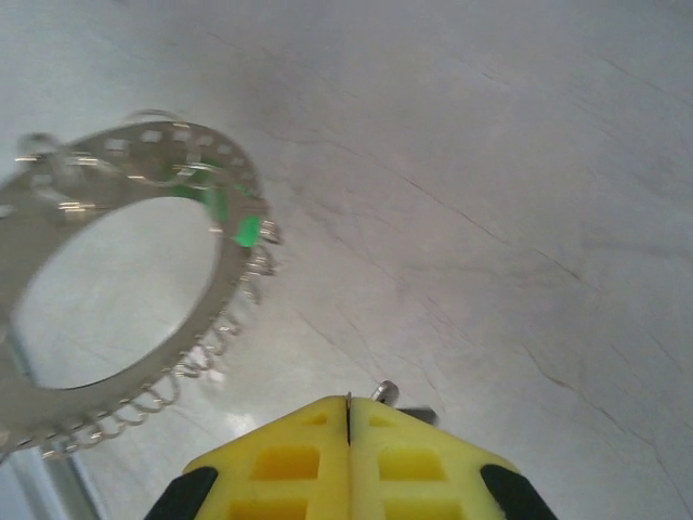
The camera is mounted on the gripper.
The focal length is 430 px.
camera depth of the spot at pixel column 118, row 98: 31.0 centimetres.
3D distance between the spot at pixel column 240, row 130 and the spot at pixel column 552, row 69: 19.3 centimetres.
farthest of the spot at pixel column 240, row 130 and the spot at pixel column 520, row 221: The spot at pixel column 240, row 130.
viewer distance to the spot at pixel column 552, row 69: 24.4 centimetres.
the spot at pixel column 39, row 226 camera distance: 11.1 centimetres.
